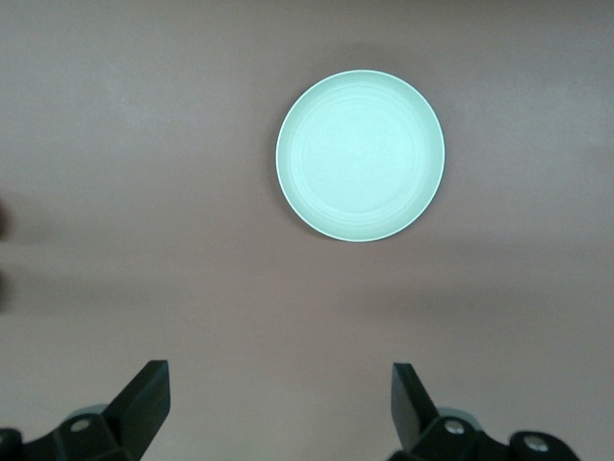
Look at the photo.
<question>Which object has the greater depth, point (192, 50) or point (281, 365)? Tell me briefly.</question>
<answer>Point (281, 365) is deeper.</answer>
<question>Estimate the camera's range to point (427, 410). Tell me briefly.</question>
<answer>It's about 114 mm away.</answer>
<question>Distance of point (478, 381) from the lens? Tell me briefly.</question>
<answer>Close to 589 mm.</answer>
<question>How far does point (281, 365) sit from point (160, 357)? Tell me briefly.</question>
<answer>Somewhere around 189 mm.</answer>
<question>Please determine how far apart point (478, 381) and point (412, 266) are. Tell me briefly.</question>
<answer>Best guess: 219 mm.</answer>
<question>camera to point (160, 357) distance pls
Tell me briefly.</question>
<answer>The camera is 585 mm from point (160, 357).</answer>
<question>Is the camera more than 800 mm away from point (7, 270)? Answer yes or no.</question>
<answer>No.</answer>
